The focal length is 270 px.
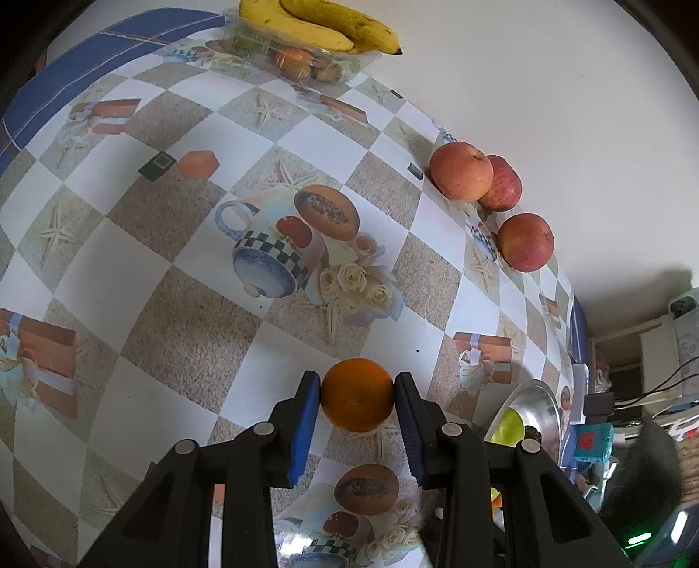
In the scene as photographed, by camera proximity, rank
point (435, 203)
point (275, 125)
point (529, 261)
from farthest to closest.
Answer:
1. point (529, 261)
2. point (435, 203)
3. point (275, 125)

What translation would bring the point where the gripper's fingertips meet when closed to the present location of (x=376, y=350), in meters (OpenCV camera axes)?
(0.016, -0.005, 0.052)

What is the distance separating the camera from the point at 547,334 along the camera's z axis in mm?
314

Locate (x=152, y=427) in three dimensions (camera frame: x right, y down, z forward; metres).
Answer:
(-0.108, 0.064, 0.103)

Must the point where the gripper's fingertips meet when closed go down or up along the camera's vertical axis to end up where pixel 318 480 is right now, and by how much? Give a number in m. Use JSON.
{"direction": "down", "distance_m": 0.072}

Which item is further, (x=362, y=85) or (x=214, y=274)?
(x=362, y=85)

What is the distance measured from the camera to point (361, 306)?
0.606ft

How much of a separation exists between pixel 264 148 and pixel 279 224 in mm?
71

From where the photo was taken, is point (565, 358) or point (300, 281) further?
point (565, 358)

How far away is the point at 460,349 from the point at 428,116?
1.110 feet

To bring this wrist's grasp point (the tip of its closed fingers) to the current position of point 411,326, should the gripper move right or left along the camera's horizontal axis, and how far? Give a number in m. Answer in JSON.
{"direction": "right", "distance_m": 0.044}

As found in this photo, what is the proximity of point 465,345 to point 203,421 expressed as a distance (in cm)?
21.2

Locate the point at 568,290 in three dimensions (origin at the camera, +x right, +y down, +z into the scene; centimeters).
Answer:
(43.2, -3.3, 41.3)

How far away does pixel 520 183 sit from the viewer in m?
0.28

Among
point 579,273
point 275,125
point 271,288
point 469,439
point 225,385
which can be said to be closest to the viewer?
point 469,439

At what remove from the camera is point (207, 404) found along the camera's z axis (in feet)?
0.40

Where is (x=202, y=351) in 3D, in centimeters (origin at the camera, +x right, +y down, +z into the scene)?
(-8.3, 2.4, 12.9)

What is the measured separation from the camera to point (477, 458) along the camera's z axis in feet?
0.20

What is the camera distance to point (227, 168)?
15.7 cm

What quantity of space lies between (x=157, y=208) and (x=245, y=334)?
10.2cm

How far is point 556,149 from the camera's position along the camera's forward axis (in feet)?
0.89

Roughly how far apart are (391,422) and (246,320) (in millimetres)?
118

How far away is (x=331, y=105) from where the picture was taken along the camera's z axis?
0.23 meters

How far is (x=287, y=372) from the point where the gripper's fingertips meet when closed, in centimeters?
4.4

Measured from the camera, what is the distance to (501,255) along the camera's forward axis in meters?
0.30

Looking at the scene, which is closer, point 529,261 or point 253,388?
point 253,388

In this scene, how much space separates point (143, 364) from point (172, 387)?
21 mm
